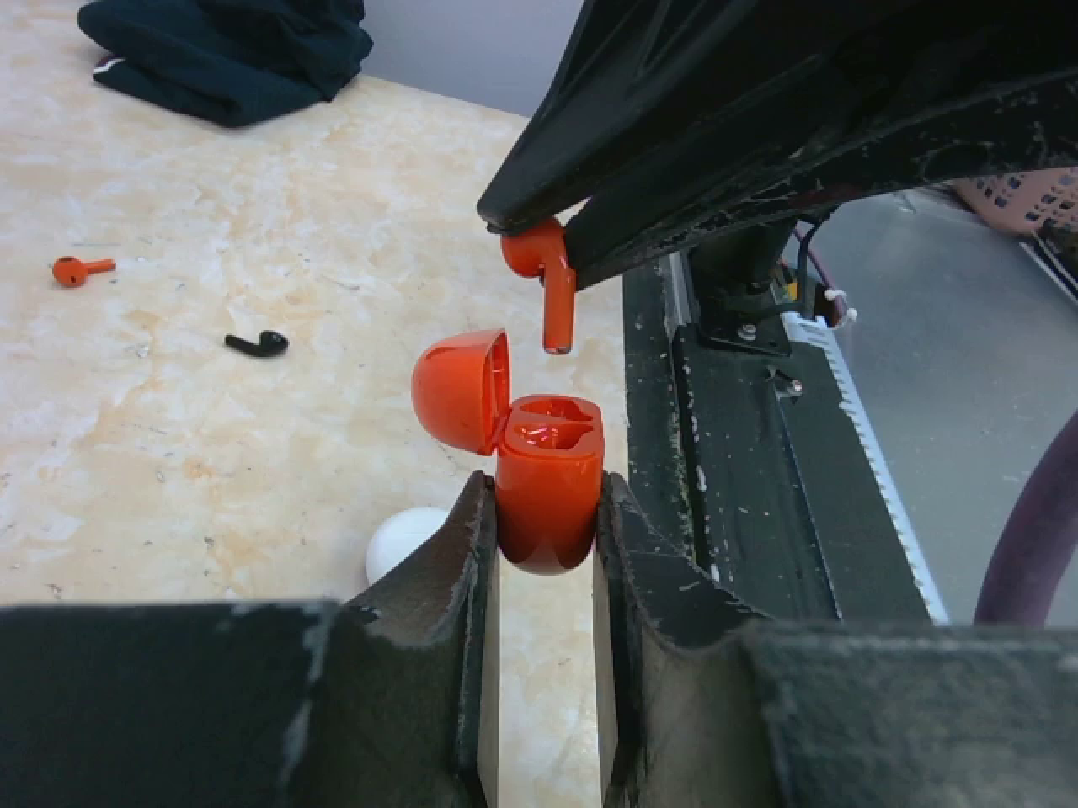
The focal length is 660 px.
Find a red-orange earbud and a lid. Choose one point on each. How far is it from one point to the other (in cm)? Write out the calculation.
Red-orange earbud: pixel (533, 253), depth ≈ 13.2 cm
Lid: pixel (462, 374), depth ≈ 11.8 cm
Gap across the image ≈ 2.8 cm
Depth gap = 13.2 − 11.8 = 1.4 cm
Distance = √(gap across the image² + depth gap²) = √(2.8² + 1.4²) = 3.1 cm
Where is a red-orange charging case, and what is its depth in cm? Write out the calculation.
Location: (544, 438)
Edges: (459, 335), (590, 543)
Apparent size = √((590 − 459)² + (543 − 335)²) = 246 px
True size ≈ 4.7 cm
Depth = focal length × true size ÷ apparent size = 660 × 4.7 ÷ 246 = 12.6 cm
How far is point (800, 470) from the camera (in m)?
0.39
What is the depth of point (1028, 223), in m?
0.74
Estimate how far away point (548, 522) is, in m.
0.12
